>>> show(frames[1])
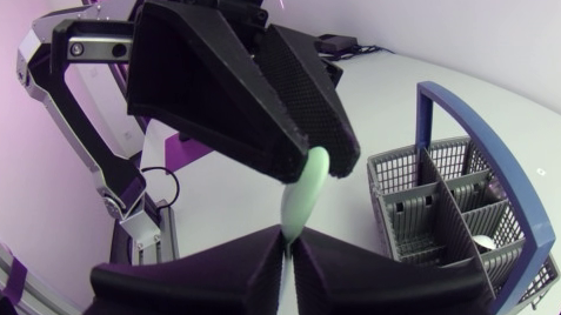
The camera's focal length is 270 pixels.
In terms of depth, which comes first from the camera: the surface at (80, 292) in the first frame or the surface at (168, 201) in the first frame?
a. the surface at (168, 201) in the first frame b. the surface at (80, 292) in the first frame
a. the surface at (168, 201) in the first frame

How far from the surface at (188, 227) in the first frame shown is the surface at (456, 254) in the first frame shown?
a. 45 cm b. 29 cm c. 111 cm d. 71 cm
a. 45 cm

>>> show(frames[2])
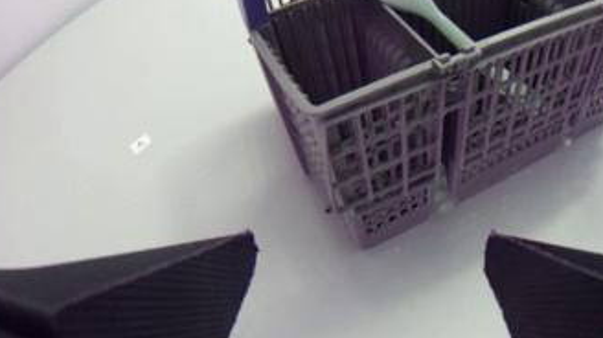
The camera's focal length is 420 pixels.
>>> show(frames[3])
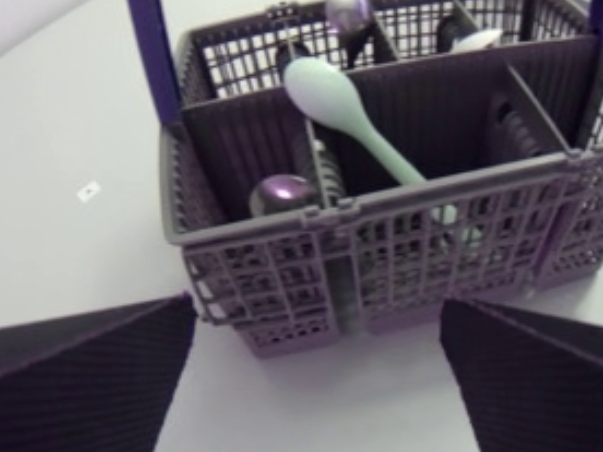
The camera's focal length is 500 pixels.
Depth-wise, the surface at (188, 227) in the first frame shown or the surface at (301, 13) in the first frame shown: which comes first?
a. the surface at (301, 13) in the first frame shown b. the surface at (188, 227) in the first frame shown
b. the surface at (188, 227) in the first frame shown

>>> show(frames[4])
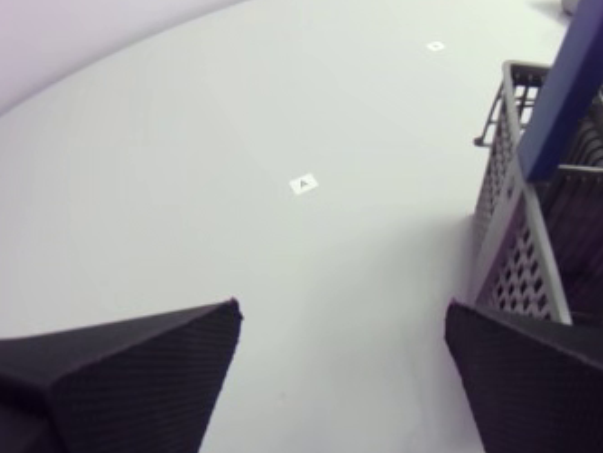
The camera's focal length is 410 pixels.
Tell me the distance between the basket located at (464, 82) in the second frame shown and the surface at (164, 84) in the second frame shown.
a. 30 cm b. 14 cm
a. 30 cm

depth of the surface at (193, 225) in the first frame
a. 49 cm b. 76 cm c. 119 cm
a. 49 cm

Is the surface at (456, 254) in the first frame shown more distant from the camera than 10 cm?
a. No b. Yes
b. Yes

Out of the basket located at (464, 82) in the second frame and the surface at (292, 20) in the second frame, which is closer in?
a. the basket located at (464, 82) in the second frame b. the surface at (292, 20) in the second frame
a. the basket located at (464, 82) in the second frame

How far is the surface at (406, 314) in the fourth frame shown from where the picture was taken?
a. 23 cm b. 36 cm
a. 23 cm

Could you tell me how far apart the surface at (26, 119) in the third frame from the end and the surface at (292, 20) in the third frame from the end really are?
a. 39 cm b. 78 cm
a. 39 cm

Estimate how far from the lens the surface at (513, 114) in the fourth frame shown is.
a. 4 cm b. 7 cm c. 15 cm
c. 15 cm

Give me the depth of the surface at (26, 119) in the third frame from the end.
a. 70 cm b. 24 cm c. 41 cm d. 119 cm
c. 41 cm

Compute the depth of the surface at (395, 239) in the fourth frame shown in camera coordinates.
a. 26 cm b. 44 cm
a. 26 cm

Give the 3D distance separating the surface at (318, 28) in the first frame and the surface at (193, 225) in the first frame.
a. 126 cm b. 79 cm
a. 126 cm

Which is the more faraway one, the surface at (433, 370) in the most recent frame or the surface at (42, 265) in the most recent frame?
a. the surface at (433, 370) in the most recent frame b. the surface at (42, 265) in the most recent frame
b. the surface at (42, 265) in the most recent frame

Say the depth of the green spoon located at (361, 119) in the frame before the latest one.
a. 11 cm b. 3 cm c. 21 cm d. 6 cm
c. 21 cm

